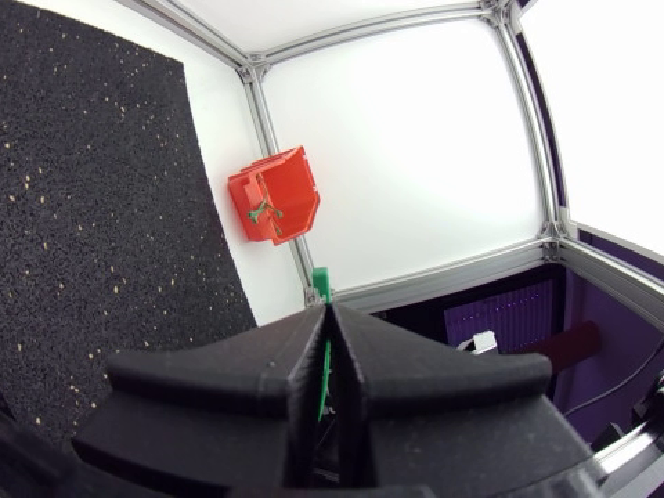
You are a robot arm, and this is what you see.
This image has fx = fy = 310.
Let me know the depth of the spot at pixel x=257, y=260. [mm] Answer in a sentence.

Relative to the camera, the spot at pixel x=257, y=260 sits at a depth of 632 mm.

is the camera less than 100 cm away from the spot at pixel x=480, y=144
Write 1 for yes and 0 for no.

1

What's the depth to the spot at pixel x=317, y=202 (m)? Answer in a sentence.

The distance between the lens and the spot at pixel x=317, y=202 is 0.730 m.

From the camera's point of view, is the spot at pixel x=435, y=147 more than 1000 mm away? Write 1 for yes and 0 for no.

0

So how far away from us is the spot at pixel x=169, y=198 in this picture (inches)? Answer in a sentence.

The depth of the spot at pixel x=169, y=198 is 14.2 in.

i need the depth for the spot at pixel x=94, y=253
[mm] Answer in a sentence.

The spot at pixel x=94, y=253 has a depth from the camera of 226 mm.

